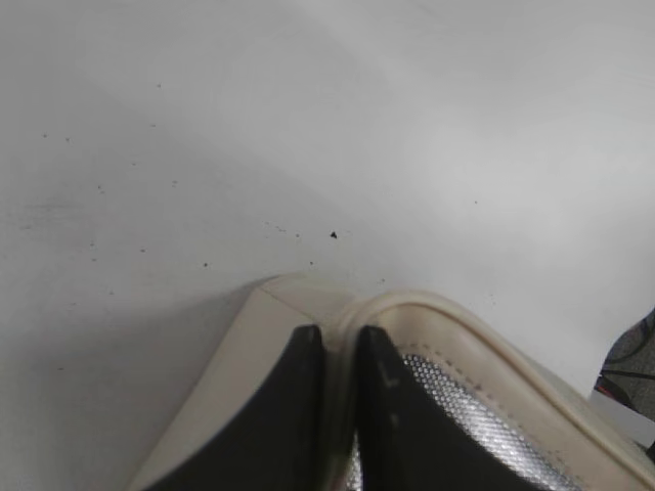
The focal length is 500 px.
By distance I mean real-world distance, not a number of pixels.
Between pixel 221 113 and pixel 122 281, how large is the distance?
0.095 meters

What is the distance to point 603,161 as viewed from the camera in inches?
13.00

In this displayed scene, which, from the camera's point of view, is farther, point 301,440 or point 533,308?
point 533,308

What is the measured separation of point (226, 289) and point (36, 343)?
8.6 centimetres

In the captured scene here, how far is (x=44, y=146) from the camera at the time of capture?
9.04 inches

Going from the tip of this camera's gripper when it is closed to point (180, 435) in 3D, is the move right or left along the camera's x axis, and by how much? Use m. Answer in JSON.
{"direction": "left", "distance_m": 0.070}

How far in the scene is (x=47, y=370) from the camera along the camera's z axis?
227 mm

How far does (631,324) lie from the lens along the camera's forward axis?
1.098 feet

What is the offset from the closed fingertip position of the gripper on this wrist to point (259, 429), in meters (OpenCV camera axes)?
(-0.013, -0.005, -0.044)

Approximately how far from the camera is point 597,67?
0.330 metres

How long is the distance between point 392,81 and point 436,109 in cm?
3.1

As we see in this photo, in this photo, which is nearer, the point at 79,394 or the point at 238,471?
the point at 238,471

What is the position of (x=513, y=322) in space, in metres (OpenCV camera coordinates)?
(0.112, 0.057, 0.304)

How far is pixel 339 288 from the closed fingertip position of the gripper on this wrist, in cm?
15.0

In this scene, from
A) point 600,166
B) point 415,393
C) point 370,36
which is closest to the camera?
point 415,393

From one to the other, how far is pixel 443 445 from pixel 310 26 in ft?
0.801

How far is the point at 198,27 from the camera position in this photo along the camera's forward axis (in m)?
0.252

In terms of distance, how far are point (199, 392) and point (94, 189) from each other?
10.7cm

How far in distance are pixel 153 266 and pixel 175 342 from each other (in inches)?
1.50

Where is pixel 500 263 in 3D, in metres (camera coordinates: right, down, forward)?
(0.104, 0.021, 0.304)

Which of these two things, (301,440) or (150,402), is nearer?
(301,440)

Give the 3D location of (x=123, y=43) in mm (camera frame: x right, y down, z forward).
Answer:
(-97, -88, 242)

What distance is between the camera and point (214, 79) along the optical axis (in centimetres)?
25.4

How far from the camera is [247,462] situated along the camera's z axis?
6.7cm

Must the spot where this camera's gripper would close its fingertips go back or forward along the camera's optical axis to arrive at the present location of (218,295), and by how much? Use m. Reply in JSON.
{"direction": "forward", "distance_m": 0.131}

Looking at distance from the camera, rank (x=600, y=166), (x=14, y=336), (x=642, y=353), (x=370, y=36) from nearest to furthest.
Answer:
1. (x=14, y=336)
2. (x=370, y=36)
3. (x=600, y=166)
4. (x=642, y=353)

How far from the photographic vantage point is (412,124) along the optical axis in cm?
28.8
